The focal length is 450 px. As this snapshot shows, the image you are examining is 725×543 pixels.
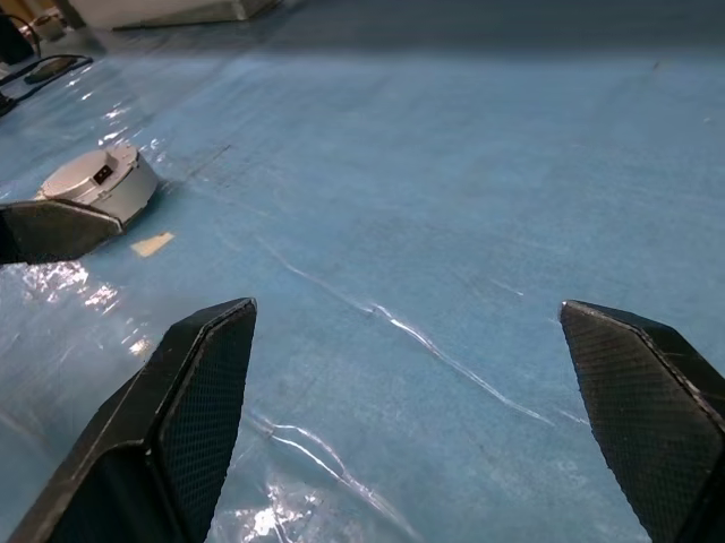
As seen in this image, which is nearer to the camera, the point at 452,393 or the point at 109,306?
the point at 452,393

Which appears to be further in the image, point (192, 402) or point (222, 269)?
point (222, 269)

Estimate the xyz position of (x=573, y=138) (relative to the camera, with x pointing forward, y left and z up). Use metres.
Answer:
(0.266, -0.131, 0.082)

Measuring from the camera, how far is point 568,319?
9.7cm

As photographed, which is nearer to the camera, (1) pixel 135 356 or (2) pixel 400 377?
(2) pixel 400 377

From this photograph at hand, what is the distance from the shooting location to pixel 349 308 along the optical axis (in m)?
0.22

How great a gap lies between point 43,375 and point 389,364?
7.97 inches

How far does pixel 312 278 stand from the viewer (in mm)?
245

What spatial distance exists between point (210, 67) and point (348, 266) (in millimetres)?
493

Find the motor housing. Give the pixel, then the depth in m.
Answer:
[127, 198], 0.340 m

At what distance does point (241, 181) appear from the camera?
349mm

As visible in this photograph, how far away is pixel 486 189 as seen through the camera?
0.839ft

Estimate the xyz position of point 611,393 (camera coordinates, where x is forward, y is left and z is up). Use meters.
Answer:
(0.082, -0.047, -0.022)

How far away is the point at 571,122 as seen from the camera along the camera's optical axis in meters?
0.28

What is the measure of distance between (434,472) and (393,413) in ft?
0.09

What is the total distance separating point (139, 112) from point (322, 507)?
0.55 m

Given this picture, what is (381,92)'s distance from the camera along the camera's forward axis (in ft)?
1.28

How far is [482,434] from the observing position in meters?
0.16

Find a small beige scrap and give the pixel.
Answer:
[151, 240]
